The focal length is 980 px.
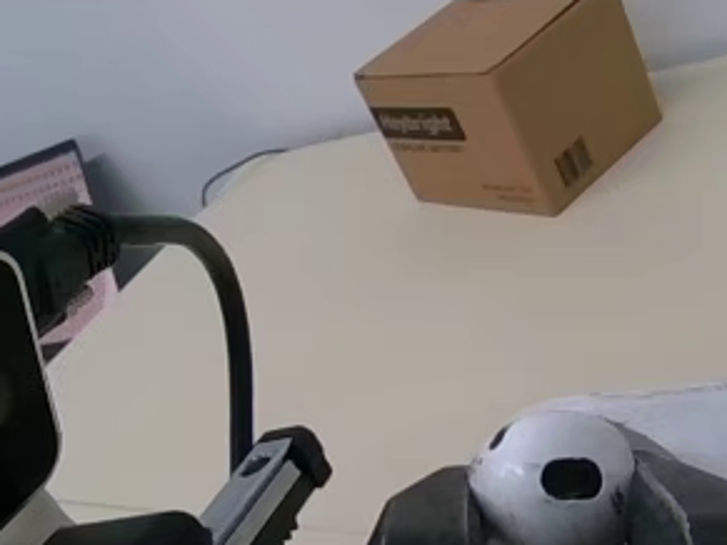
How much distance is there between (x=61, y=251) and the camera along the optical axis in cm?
16.6

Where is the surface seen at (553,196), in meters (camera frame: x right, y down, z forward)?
(0.110, -0.043, 0.566)

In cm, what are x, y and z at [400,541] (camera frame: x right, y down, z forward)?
(0.3, 2.1, 7.6)

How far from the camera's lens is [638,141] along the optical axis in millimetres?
599

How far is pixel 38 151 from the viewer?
1020mm

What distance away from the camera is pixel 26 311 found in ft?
0.478

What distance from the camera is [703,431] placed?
10.1 cm

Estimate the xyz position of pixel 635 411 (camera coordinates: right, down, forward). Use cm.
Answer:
(3.0, 1.5, 10.5)

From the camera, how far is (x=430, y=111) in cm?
59.2

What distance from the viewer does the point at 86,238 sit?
171mm

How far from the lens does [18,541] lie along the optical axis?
154mm

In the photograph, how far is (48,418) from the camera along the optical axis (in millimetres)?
151
